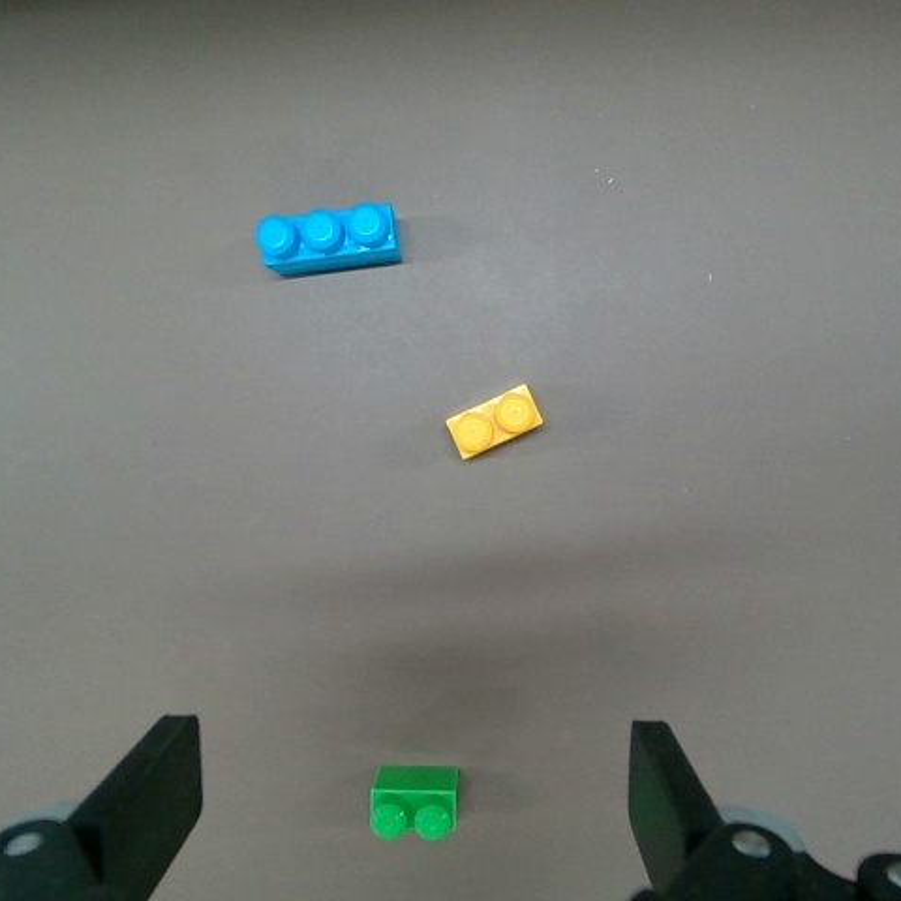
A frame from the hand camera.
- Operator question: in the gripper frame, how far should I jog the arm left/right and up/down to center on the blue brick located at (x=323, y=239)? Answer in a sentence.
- The alignment correction needed for the blue brick located at (x=323, y=239) in the tool frame is 9 cm to the left and 18 cm up.
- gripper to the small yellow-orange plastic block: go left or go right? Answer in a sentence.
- Horizontally, the small yellow-orange plastic block is offset from the gripper to the right.
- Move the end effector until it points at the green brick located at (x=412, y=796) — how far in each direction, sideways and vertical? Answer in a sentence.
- In the plane normal to the approach direction, the tool must move to align with the green brick located at (x=412, y=796) by 3 cm to the left and 22 cm down.
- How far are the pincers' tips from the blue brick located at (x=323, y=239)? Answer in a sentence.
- The separation between the fingertips and the blue brick located at (x=323, y=239) measures 40 cm.
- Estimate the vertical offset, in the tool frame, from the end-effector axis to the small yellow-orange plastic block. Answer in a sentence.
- Aligning the fingers with the small yellow-orange plastic block, as seen in the wrist camera, takes a vertical move of 6 cm up.
